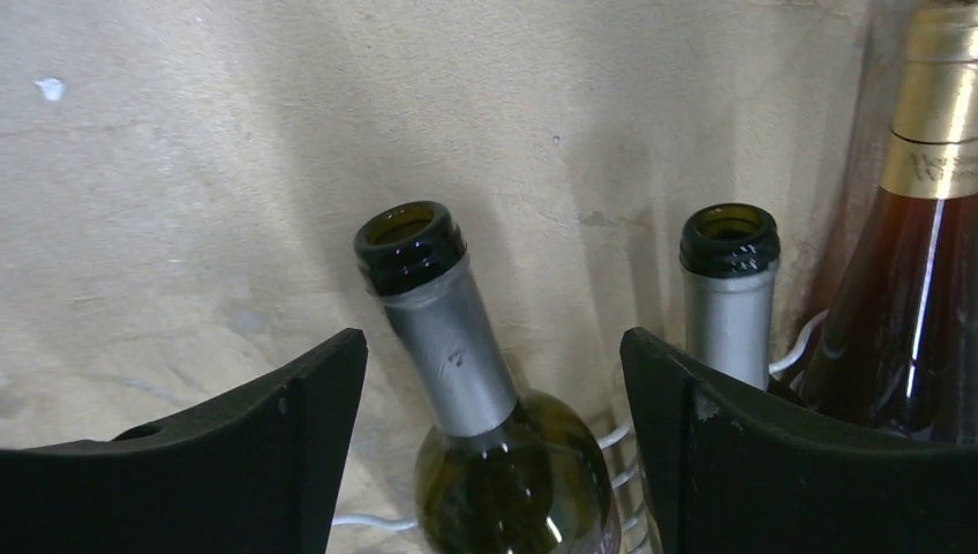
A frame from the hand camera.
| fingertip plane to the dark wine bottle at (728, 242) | 0.019 m |
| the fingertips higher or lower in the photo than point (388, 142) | lower |
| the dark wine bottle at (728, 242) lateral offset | 0.069 m to the right |
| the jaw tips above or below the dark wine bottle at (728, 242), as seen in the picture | below |
